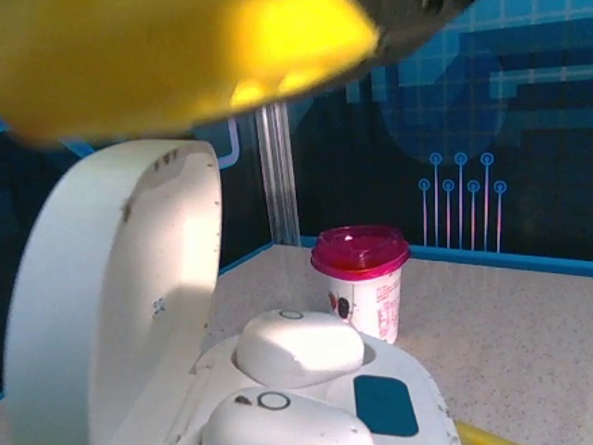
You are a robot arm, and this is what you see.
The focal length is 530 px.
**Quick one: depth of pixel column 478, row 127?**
Along the camera's viewing axis, pixel column 478, row 127 is 28.5 inches out.

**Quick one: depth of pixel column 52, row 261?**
Along the camera's viewing axis, pixel column 52, row 261 is 1.9 inches out.

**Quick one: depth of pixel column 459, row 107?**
Along the camera's viewing axis, pixel column 459, row 107 is 28.8 inches out.

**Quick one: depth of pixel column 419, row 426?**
Along the camera's viewing axis, pixel column 419, row 426 is 2.6 inches out.

